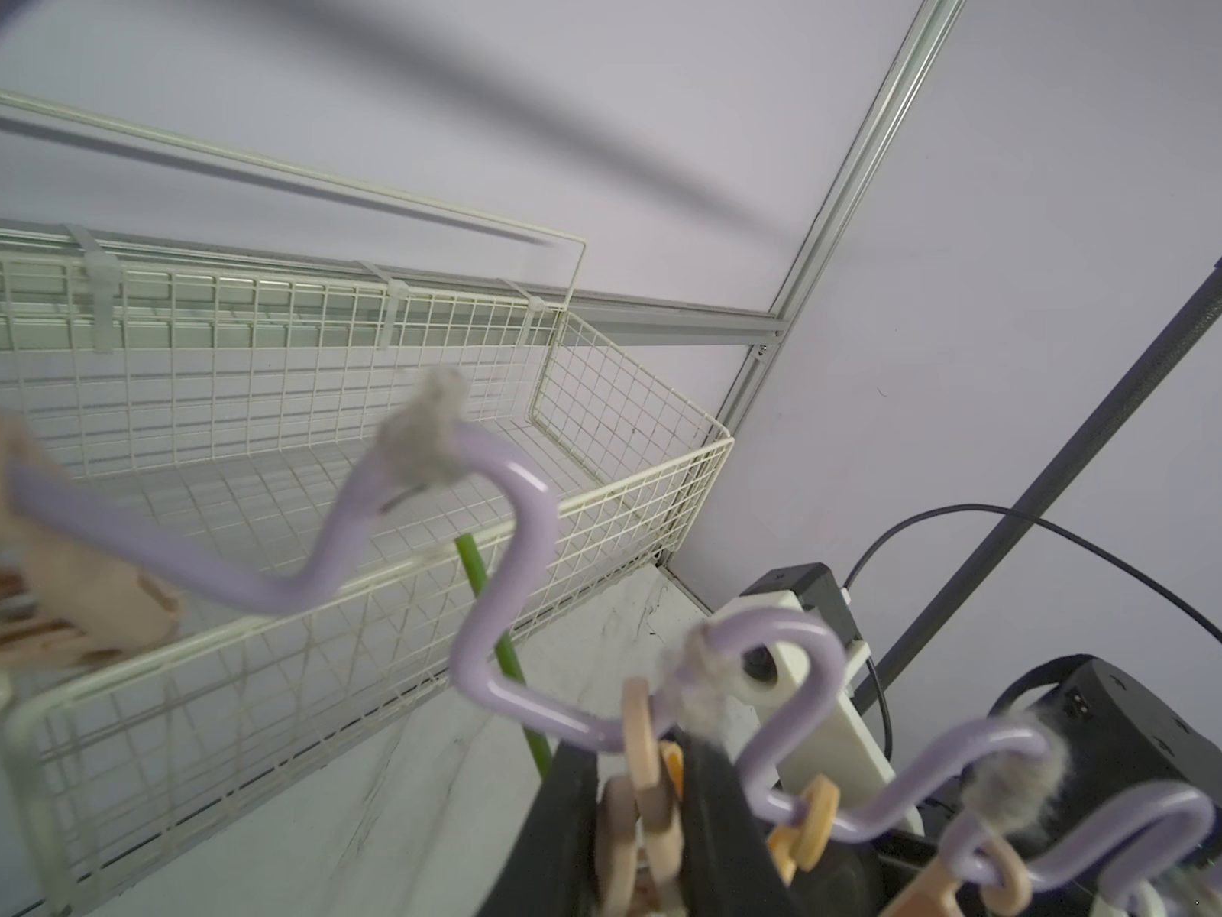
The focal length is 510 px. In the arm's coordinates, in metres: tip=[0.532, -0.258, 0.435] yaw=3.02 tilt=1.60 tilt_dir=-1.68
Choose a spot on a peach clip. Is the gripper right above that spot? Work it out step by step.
Peach clip: pixel (647, 800)
Spot straight below the gripper: (645, 742)
Offset right in the picture ~ -0.003 m
Offset up in the picture ~ -0.016 m
Picture right, in the arm's axes = (cos(yaw), sin(yaw)) = (cos(3.02), sin(3.02)) = (-0.993, 0.121)
Picture up, in the arm's axes = (-sin(yaw), cos(yaw)) = (-0.121, -0.993)
Move = offset right * picture right + offset up * picture up = -0.003 * (-0.993, 0.121) + (-0.016) * (-0.121, -0.993) = (0.005, 0.016) m
Target = tip + move = (0.532, -0.258) + (0.005, 0.016) = (0.537, -0.242) m
Distance to move = sqrt(0.005**2 + 0.016**2) = 0.017 m
Lined up (within 0.02 m)? 0.017 < 0.02, so yes
